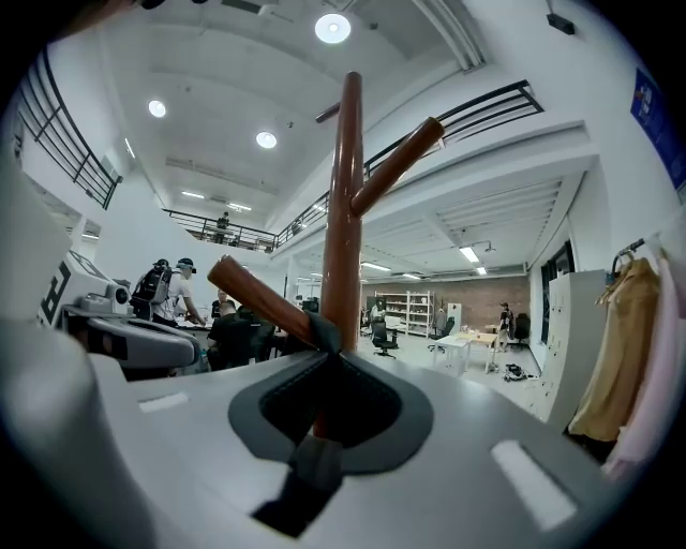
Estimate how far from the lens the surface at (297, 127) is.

Roughly 342.1 centimetres

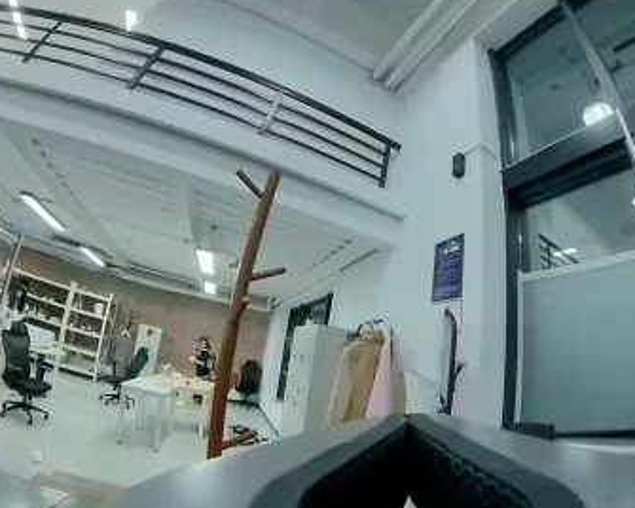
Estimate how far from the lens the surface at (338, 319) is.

Roughly 349.8 centimetres

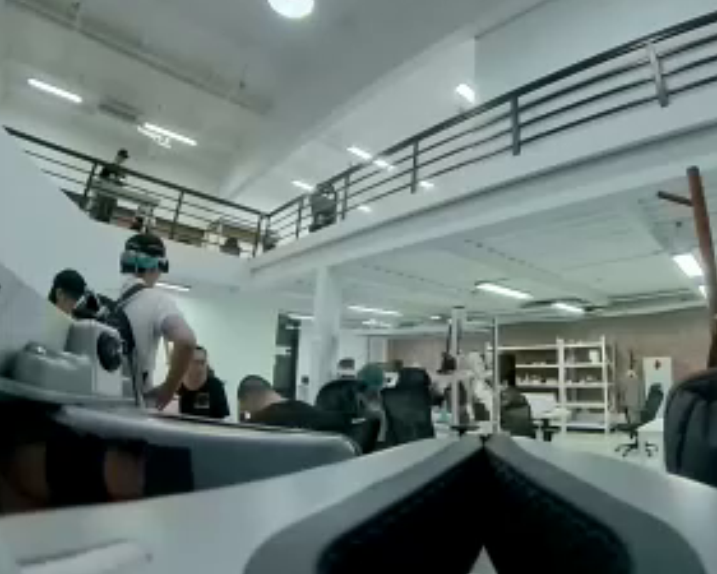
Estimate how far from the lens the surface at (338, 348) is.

Roughly 478.9 centimetres

